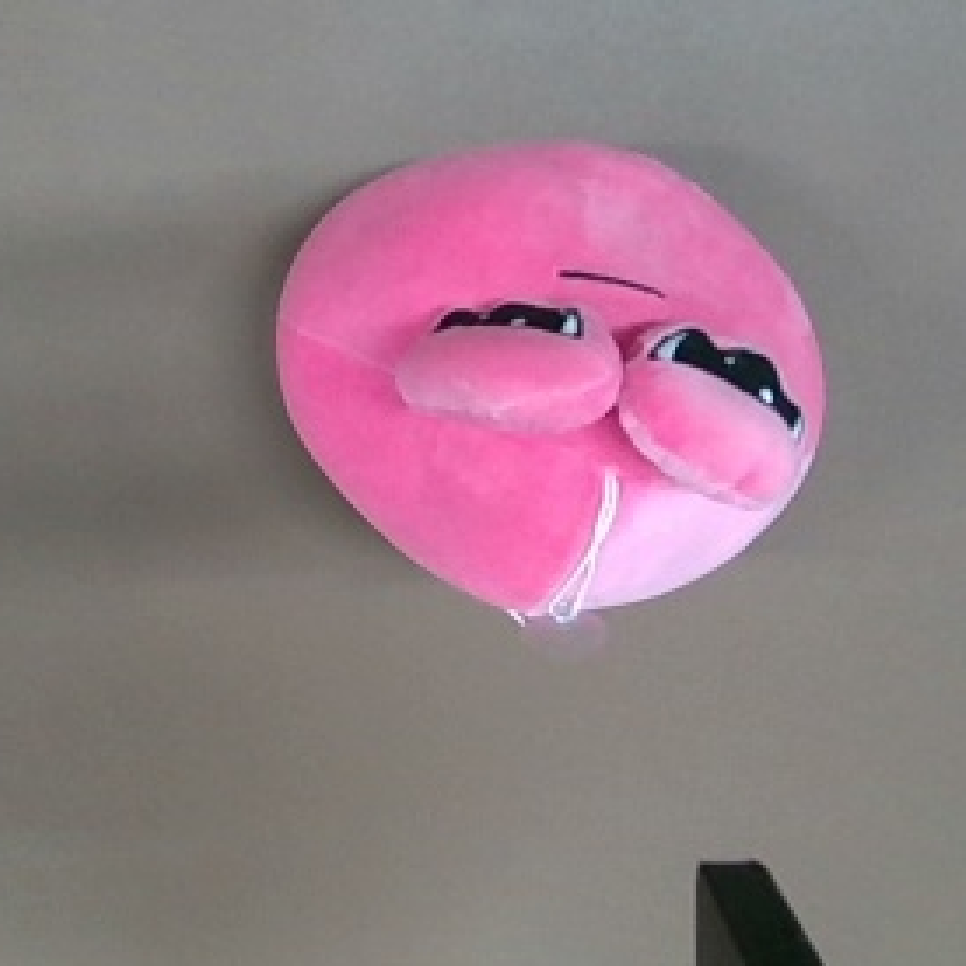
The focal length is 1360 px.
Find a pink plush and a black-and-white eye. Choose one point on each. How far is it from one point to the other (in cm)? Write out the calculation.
Pink plush: at (558, 376), depth ≈ 35.6 cm
Black-and-white eye: at (743, 365), depth ≈ 38.4 cm
Offset in the image plane ≈ 5.6 cm
Depth offset = 38.4 - 35.6 = 2.8 cm
Total distance = √(offset in the image plane² + depth offset²) = √(5.6² + 2.8²) = 6.3 cm
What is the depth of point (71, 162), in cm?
52.1
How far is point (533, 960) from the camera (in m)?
0.606
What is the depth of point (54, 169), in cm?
52.2
